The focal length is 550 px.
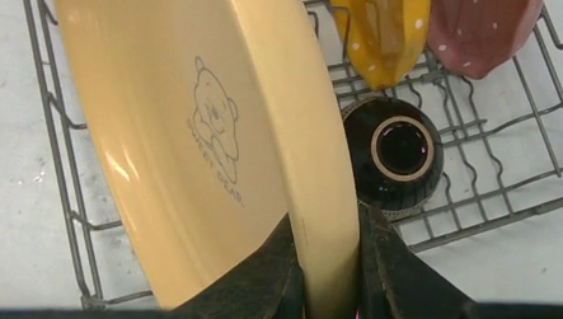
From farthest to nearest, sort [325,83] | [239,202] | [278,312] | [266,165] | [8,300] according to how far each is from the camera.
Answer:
1. [8,300]
2. [239,202]
3. [266,165]
4. [325,83]
5. [278,312]

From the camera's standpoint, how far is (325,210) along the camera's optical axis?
0.10 meters

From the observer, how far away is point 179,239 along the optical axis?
0.24 meters

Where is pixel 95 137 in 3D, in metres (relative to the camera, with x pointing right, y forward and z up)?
(-0.084, 0.262, 0.010)

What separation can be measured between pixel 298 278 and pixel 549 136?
519mm

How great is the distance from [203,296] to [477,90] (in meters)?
0.51

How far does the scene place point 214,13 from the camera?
0.16 meters

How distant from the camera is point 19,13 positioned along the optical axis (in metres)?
0.50

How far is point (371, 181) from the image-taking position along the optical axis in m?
0.45

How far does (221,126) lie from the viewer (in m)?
0.18

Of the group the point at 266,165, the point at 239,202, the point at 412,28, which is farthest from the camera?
the point at 412,28

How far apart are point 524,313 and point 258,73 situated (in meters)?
0.07

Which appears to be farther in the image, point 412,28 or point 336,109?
point 412,28

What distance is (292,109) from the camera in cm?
9.7

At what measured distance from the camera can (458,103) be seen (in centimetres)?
53.3

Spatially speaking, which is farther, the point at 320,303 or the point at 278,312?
the point at 320,303

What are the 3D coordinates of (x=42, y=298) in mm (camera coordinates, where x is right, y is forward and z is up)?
(-182, 449, -106)

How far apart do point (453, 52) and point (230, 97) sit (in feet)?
1.27

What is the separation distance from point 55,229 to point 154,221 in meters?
0.25

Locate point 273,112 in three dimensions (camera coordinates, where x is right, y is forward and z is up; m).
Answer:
(-0.001, 0.095, 0.008)

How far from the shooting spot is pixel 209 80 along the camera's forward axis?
0.18 meters

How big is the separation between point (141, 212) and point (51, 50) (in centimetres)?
28.7

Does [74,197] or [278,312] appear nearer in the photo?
[278,312]
